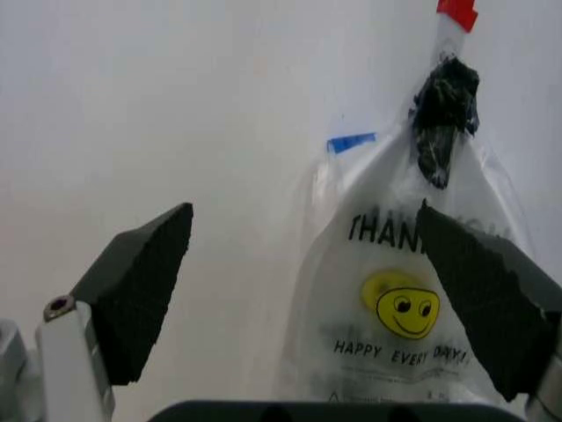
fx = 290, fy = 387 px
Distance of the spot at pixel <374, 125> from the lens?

40.3 centimetres

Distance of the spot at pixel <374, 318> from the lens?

40.9 centimetres

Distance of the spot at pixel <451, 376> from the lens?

42.9 centimetres

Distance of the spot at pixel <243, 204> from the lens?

40.8 centimetres

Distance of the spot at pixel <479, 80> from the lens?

40.7 centimetres

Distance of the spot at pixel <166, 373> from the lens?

44.8 centimetres

